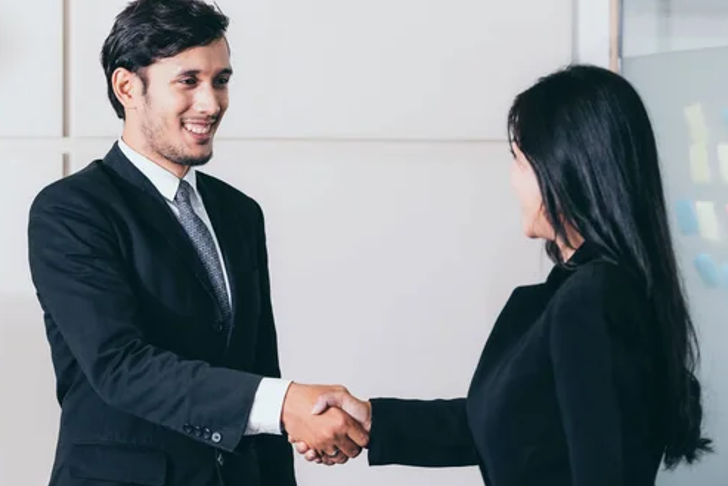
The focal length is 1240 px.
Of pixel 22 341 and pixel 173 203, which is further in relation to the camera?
pixel 22 341

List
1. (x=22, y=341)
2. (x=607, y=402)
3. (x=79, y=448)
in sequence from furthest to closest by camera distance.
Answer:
(x=22, y=341) → (x=79, y=448) → (x=607, y=402)

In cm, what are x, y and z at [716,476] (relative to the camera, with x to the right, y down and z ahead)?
(93, 62, 328)

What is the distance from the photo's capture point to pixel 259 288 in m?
2.25

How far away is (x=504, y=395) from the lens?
1.72m

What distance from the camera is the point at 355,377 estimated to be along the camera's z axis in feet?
9.95

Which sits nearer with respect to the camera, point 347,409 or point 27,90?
point 347,409

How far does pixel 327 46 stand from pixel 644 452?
165 cm

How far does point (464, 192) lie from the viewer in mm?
3085

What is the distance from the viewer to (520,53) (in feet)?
10.3

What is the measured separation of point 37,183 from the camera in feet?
9.28

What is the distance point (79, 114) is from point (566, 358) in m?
1.62

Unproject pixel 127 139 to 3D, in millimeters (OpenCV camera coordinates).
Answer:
(-428, -187, 2241)

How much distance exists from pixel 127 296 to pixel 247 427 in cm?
29

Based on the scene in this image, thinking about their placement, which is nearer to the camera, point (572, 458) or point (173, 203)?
point (572, 458)

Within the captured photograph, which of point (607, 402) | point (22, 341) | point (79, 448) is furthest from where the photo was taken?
point (22, 341)

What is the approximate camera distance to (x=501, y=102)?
10.2 ft

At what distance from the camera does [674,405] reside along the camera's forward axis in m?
1.67

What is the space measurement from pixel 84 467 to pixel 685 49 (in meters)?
1.98

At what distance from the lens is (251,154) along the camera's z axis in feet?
9.74

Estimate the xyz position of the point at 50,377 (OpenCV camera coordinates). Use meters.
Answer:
(-0.72, 0.31, 2.86)

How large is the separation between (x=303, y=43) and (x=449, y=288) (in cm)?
70

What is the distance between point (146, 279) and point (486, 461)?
65 centimetres
